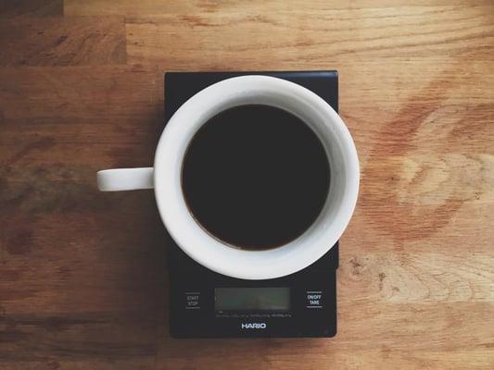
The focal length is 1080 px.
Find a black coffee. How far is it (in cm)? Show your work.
Location: (256, 176)
Opposite edges: (182, 168), (328, 185)
Size in the image = √((328 − 182)² + (185 − 168)²) = 147 px
Physical size ≈ 9.8 cm
Distance from the camera = focal length × physical size / size in the image = 1080 × 9.8 / 147 = 72.0 cm
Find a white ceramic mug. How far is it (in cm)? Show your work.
Location: (177, 202)
Opposite edges: (97, 178), (359, 178)
Size in the image = 359 − 97 = 262 px
Physical size ≈ 16.4 cm
Distance from the camera = focal length × physical size / size in the image = 1080 × 16.4 / 262 = 67.6 cm
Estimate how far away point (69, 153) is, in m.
0.76
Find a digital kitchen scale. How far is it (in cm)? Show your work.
Location: (250, 297)
Opposite edges: (239, 73), (254, 336)
Size in the image = √((254 − 239)² + (336 − 73)²) = 263 px
Physical size ≈ 18.0 cm
Distance from the camera = focal length × physical size / size in the image = 1080 × 18.0 / 263 = 73.9 cm
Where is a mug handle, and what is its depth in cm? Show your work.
Location: (125, 179)
Opposite edges: (96, 180), (152, 178)
Size in the image = √((152 − 96)² + (180 − 178)²) = 56 px
Physical size ≈ 3.4 cm
Distance from the camera = focal length × physical size / size in the image = 1080 × 3.4 / 56 = 65.6 cm
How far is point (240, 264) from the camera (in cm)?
67.9
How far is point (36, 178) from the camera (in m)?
0.76
